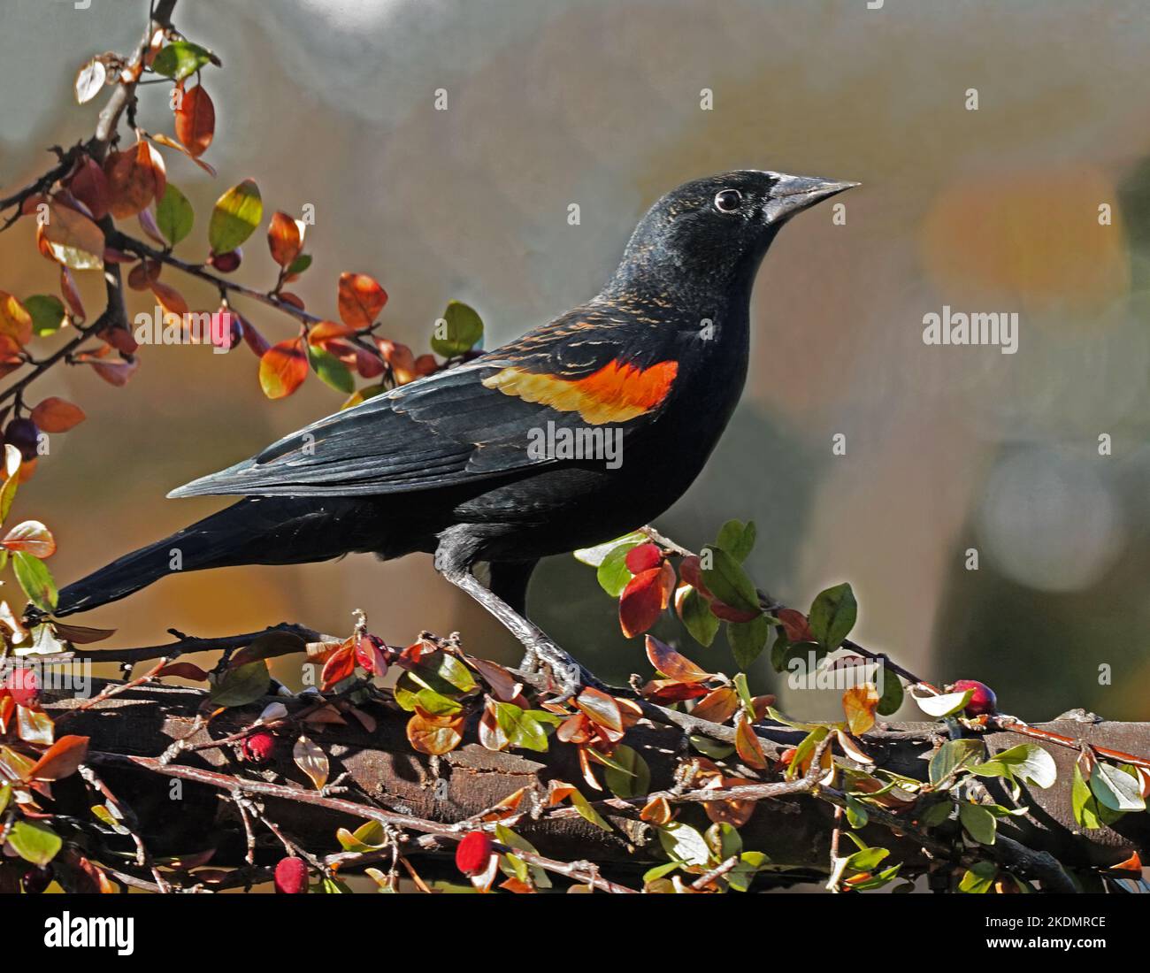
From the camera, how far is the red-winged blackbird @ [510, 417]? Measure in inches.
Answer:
18.3
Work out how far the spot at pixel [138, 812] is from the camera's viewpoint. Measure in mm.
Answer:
381
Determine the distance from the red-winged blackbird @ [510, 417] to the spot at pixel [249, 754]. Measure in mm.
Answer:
119
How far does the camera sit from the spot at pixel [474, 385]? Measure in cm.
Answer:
47.0
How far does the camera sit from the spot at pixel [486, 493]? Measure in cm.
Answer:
46.1
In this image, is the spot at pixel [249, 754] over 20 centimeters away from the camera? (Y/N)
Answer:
Y
